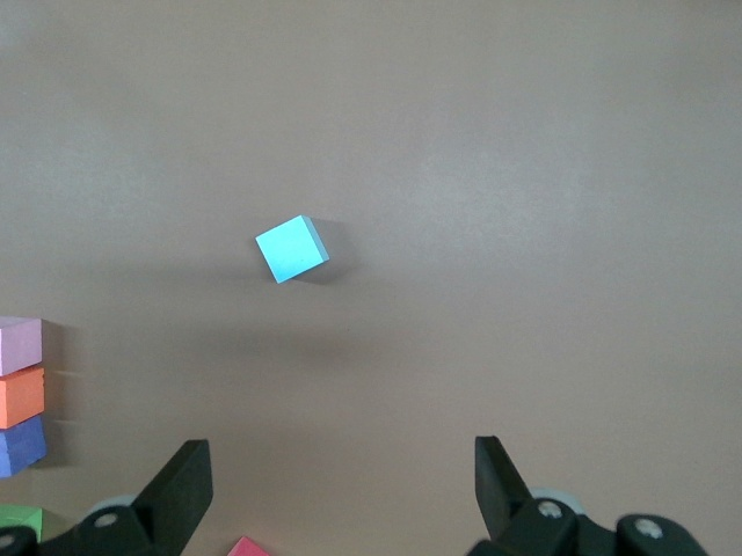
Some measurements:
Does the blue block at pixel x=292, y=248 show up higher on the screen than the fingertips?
yes
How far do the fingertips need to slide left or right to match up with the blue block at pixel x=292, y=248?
7.7 centimeters left
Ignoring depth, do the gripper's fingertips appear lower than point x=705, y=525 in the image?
no
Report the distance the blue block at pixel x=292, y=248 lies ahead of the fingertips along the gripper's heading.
about 35.3 centimeters
